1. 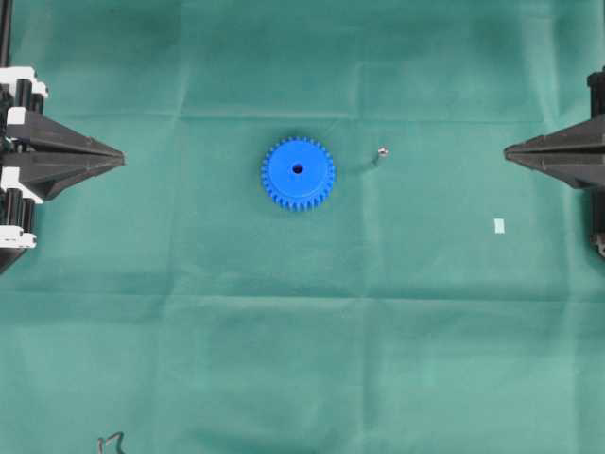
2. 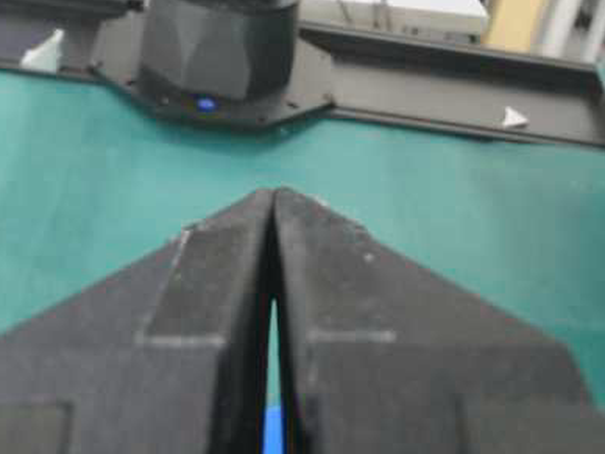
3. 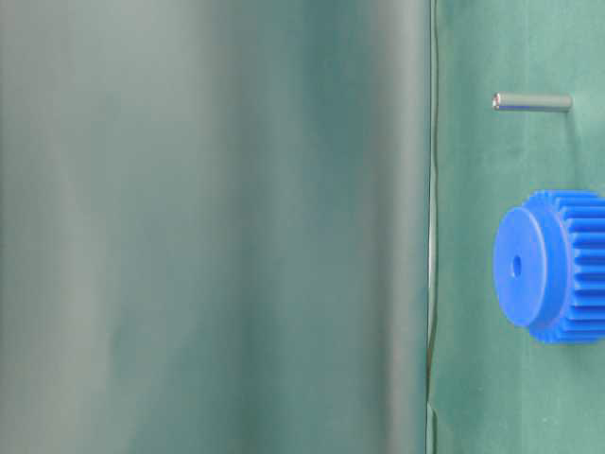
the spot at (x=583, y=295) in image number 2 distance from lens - 66.0 cm
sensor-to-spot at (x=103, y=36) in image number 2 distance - 80.7 cm
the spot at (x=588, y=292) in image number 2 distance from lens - 66.5 cm
